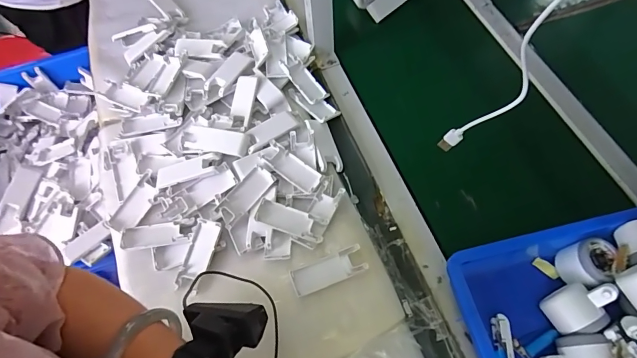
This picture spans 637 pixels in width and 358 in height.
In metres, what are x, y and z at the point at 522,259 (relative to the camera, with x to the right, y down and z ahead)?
(0.285, 0.113, 0.551)

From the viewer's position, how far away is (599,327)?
0.458 metres

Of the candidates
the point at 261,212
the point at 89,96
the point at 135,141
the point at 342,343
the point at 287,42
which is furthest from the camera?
the point at 89,96

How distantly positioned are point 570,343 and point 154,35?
2.651 feet

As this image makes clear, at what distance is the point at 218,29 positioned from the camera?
0.776 meters

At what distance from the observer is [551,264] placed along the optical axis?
539mm

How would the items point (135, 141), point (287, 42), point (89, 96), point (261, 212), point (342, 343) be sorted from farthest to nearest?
1. point (89, 96)
2. point (287, 42)
3. point (135, 141)
4. point (261, 212)
5. point (342, 343)

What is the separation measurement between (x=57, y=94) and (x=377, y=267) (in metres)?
0.785

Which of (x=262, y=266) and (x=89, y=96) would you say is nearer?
(x=262, y=266)

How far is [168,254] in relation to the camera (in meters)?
0.569

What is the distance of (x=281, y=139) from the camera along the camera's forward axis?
24.91 inches

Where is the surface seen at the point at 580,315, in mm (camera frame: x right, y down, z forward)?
(312, 163, 469)

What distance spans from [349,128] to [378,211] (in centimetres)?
15.6

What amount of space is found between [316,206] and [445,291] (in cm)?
21.6

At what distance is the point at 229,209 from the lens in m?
0.578

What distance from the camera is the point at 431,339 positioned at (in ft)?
1.685

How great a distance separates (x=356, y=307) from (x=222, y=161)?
0.292m

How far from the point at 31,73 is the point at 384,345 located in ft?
2.912

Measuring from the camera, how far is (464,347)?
1.657 feet

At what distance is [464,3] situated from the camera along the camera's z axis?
2.528 ft

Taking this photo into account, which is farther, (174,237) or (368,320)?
(174,237)

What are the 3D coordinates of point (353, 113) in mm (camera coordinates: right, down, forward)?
(60, -113, 675)

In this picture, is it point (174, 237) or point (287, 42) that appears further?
point (287, 42)
